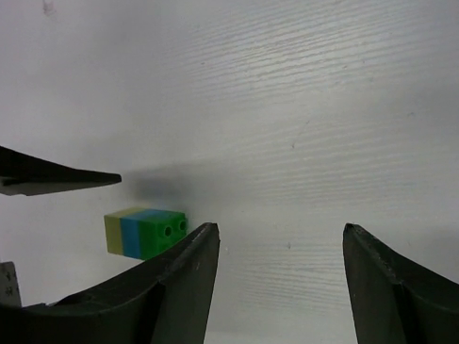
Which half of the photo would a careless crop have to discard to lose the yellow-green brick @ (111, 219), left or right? left
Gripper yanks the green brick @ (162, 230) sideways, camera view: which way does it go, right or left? right
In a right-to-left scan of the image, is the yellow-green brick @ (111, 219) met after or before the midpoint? after
